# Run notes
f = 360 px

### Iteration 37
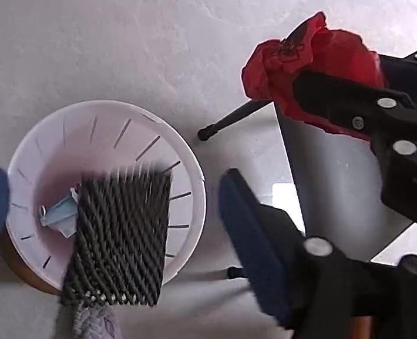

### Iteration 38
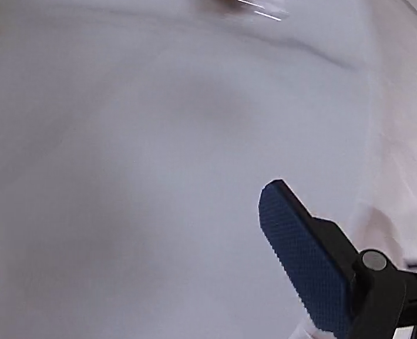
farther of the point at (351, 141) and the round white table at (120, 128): point at (351, 141)
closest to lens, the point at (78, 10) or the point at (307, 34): point at (78, 10)
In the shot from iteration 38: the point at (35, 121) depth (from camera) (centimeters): 23
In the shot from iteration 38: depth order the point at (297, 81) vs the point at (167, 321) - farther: point at (297, 81)
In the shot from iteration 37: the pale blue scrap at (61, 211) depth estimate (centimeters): 58
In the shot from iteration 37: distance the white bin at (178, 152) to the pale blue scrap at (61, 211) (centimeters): 25
